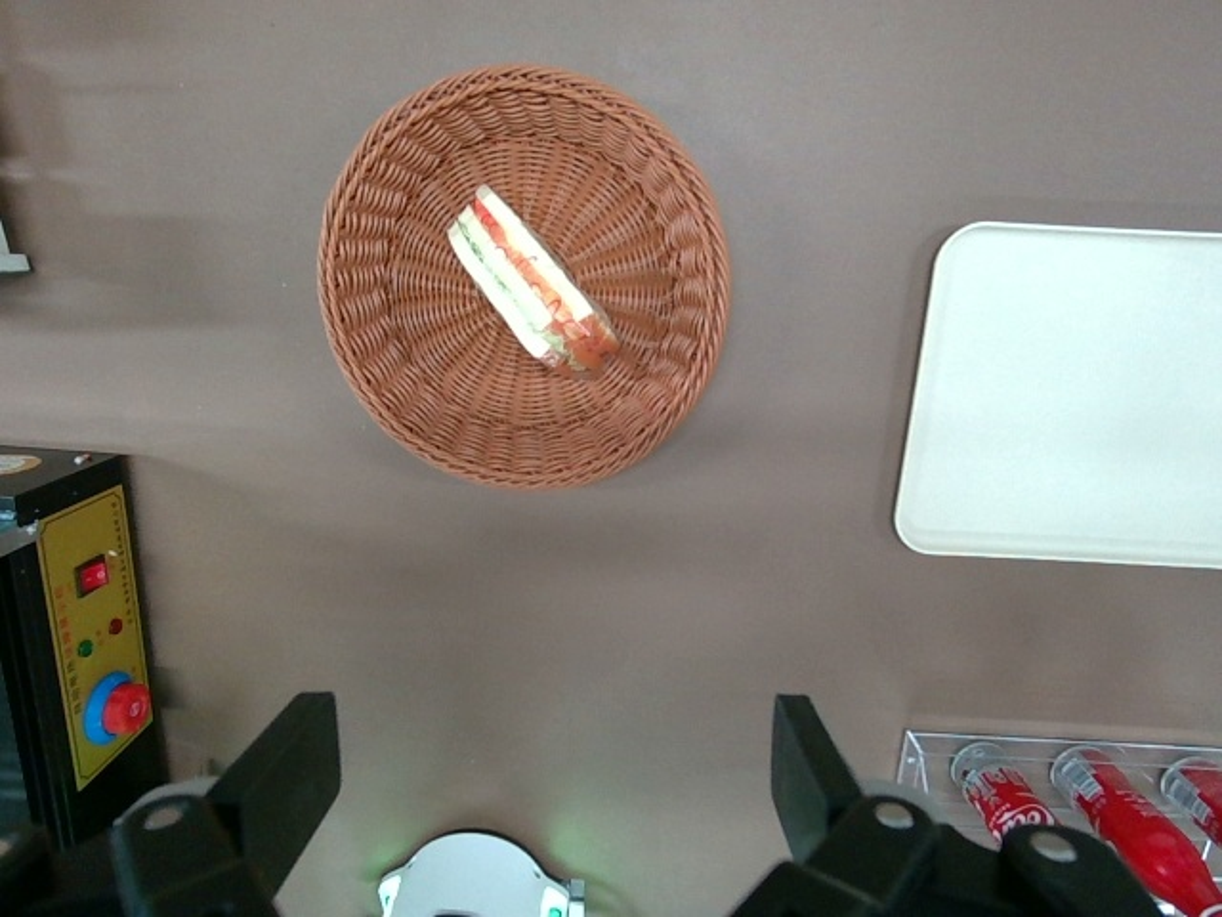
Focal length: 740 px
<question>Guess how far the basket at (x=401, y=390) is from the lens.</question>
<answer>22.4 inches</answer>
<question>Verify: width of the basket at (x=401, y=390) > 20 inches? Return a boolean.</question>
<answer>False</answer>
